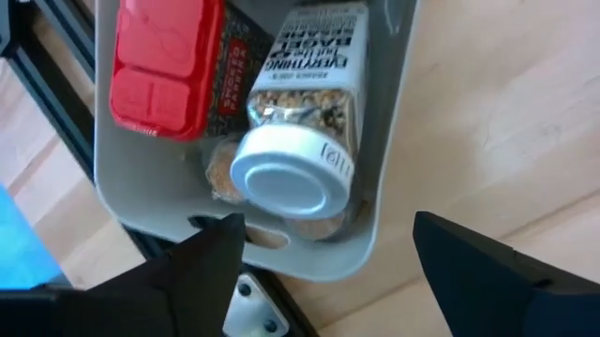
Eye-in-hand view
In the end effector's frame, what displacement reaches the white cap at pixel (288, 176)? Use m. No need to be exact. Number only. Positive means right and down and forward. (-0.02, -0.02, 0.00)
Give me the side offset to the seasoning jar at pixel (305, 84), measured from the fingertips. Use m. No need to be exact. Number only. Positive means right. -0.01
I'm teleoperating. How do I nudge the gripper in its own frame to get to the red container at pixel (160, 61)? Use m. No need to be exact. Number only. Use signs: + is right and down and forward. (-0.07, -0.06, 0.04)
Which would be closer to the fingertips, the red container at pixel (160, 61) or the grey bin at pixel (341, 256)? grey bin
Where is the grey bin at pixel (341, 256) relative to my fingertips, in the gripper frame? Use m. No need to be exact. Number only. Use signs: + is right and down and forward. (0.01, 0.03, 0.02)
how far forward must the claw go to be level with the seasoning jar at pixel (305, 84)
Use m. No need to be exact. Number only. 0.02
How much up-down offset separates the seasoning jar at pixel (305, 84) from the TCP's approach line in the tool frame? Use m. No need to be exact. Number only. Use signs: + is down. -0.05
